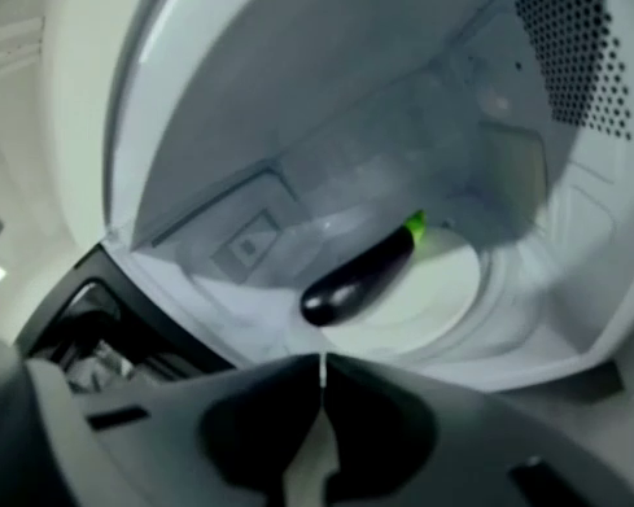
(1) Give me the depth of the surface at (406, 349).
Solution: about 4.6 in
(2) Pick the nearer of the surface at (362, 166) and the eggplant located at (357, 276).
Solution: the eggplant located at (357, 276)
(3) How far back from the lens is the turntable located at (467, 301)?
Solution: about 4.4 in
